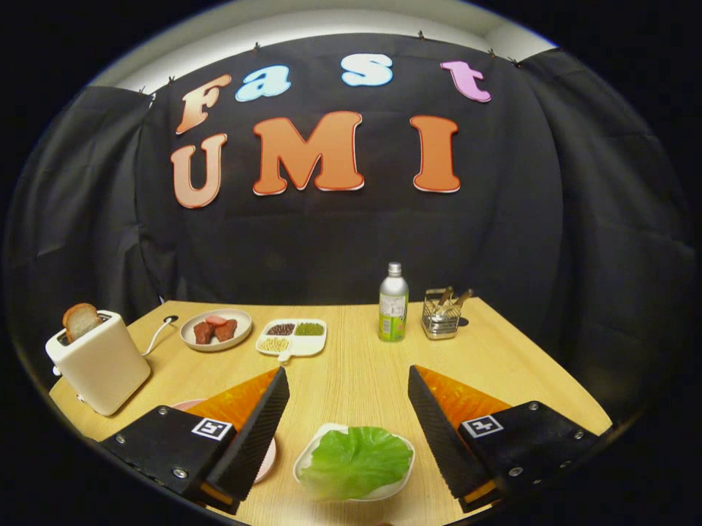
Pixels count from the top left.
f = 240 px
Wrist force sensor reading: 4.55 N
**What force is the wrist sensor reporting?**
4.55 N

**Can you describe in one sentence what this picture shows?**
A fisheye view past two gripper fingers shows a light wooden table with food dishes, a toaster and a bottle in front of a black curtain decorated with colorful letters.

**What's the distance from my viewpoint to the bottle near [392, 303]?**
Approximately 0.461 m.

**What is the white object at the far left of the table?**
It is a toaster with bread sticking out of the top.

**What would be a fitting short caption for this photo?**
Robot gripper over a food-laden table

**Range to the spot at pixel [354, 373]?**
Approximately 0.380 m.

